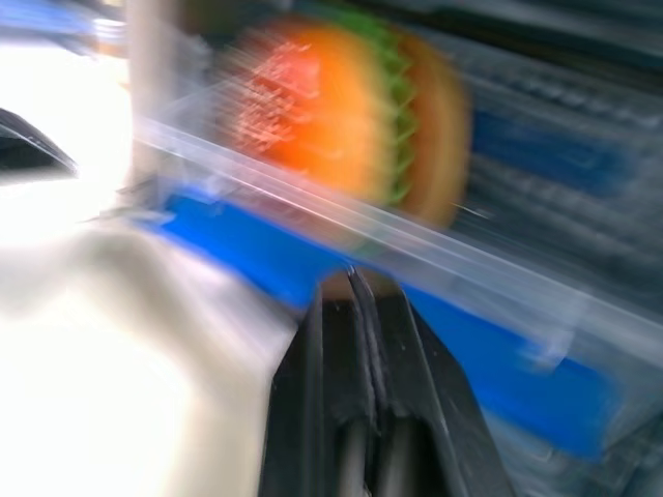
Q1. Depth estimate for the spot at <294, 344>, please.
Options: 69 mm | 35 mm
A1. 69 mm

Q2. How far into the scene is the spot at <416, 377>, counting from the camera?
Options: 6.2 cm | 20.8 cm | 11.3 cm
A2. 6.2 cm

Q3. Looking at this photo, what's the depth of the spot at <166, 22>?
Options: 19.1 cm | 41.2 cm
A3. 19.1 cm

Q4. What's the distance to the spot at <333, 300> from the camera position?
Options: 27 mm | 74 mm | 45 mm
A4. 74 mm

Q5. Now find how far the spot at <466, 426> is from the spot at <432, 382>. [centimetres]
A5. 0.7 cm

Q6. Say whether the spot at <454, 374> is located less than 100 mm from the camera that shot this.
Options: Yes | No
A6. Yes

